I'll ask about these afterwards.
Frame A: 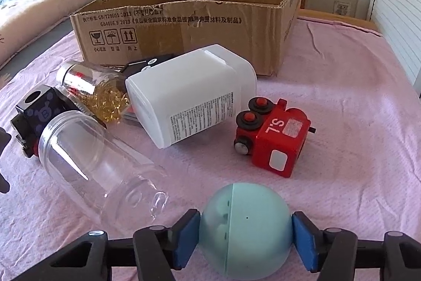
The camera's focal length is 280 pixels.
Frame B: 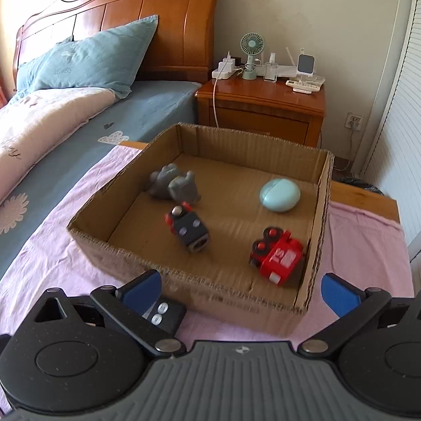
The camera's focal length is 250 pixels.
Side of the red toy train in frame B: right.
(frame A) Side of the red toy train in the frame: right.
